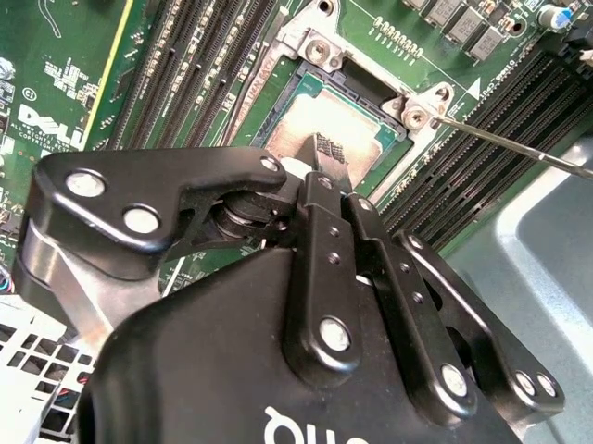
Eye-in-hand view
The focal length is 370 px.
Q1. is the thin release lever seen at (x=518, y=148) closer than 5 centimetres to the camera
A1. No

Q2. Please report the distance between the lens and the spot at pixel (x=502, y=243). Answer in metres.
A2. 0.171 metres or so.

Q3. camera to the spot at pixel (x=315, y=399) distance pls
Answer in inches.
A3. Maybe 2.5 inches.

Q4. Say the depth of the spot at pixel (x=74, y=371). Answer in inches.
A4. About 9.3 inches from the camera.

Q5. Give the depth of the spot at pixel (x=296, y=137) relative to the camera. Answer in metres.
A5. I'd say 0.149 metres.

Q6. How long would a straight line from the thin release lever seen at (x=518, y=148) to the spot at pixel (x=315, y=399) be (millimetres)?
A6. That's roughly 97 millimetres.

